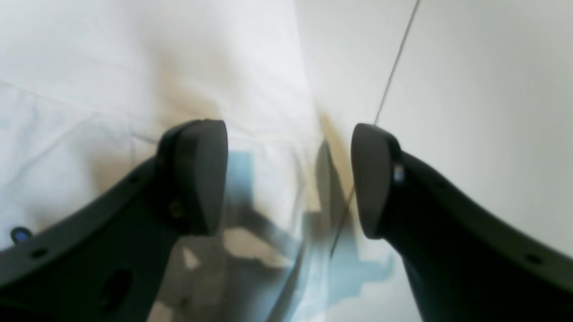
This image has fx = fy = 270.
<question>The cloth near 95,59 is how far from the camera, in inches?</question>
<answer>5.1 inches</answer>
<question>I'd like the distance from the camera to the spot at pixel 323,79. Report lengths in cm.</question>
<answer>14.8 centimeters</answer>
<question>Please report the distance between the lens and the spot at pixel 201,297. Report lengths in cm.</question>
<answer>14.5 centimeters</answer>
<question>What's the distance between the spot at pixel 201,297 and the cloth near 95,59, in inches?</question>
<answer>5.3 inches</answer>
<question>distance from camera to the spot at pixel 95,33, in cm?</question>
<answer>12.9 centimeters</answer>
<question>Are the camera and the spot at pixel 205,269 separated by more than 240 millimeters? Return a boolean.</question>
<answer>False</answer>
